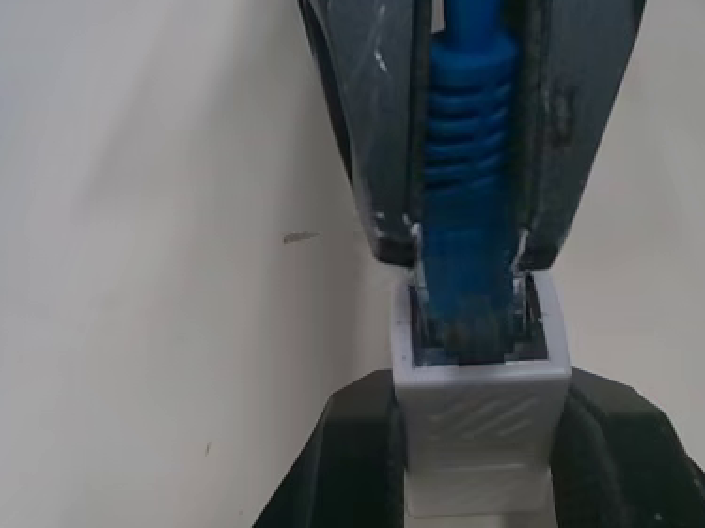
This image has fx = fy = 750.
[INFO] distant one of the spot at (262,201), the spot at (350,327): the spot at (262,201)
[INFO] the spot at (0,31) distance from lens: 0.207 m
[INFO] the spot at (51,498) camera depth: 0.116 m
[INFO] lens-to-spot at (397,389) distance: 0.081 m
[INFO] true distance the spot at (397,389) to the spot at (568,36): 0.040 m
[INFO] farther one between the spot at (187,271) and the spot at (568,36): the spot at (187,271)
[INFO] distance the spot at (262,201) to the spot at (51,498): 0.071 m
